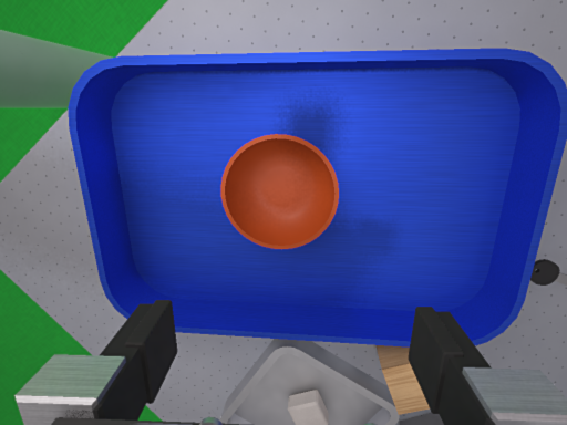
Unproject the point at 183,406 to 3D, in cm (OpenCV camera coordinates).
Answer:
(-10.9, 21.2, 35.3)

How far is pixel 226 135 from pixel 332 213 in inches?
4.05

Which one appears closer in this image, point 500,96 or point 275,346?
point 500,96

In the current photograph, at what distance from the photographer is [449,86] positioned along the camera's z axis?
0.23 metres

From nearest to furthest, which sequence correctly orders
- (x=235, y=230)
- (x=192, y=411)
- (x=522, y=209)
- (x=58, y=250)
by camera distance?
(x=522, y=209)
(x=235, y=230)
(x=58, y=250)
(x=192, y=411)

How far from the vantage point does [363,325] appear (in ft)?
0.88

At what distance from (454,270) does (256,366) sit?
0.660 ft

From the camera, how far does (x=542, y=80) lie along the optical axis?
0.19 meters

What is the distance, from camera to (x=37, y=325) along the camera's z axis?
119.7 cm

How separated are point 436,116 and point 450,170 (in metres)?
0.04

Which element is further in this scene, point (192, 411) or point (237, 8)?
point (192, 411)

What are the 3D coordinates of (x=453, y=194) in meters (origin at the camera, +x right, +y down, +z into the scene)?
(0.132, -0.014, 0.251)

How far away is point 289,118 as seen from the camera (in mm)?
246

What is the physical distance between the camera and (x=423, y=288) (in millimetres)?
278

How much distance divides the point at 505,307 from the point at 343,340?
122mm

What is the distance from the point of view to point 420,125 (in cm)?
23.8

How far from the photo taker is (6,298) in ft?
3.84
